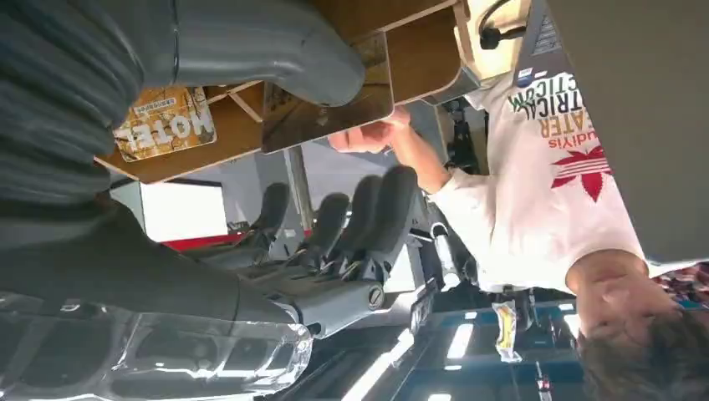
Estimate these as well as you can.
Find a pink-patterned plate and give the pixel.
I don't see a pink-patterned plate.
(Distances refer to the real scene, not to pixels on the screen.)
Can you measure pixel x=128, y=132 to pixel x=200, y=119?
Looks like 4.2 cm.
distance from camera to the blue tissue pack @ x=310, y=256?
I don't see the blue tissue pack anywhere in the frame.
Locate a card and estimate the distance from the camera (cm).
x=165, y=123, 18.7 cm
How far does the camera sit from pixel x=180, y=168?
21.6 cm.
